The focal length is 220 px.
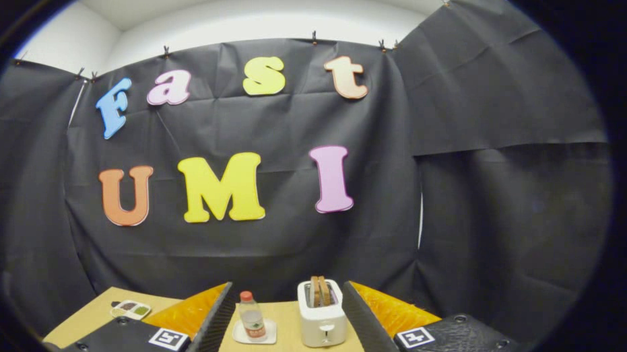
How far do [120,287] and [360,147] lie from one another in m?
1.428

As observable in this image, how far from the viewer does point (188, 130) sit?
804 mm

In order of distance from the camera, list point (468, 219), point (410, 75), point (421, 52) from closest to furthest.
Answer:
1. point (468, 219)
2. point (421, 52)
3. point (410, 75)

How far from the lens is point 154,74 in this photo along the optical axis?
0.786 metres

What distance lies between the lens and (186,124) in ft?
2.636

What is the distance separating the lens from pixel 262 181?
2.781ft

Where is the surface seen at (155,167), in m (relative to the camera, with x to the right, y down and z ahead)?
(-0.672, -0.056, 0.756)

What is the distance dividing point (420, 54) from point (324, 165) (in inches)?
29.34

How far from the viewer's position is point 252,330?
16.11 inches

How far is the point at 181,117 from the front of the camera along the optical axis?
801 mm

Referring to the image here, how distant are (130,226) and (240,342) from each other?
2.424 ft

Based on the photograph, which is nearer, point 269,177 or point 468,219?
point 468,219

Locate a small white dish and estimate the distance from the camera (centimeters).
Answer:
(270, 336), 46.6 centimeters

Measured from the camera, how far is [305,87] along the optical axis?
92.6cm

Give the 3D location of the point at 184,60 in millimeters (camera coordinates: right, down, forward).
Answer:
(-641, -722, 829)

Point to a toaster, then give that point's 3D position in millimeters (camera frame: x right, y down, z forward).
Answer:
(322, 313), at (32, 375, 419)

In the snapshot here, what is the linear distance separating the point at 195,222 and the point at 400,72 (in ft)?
4.058

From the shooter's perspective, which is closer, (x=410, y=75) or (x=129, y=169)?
(x=129, y=169)

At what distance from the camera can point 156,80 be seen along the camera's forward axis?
787 millimetres
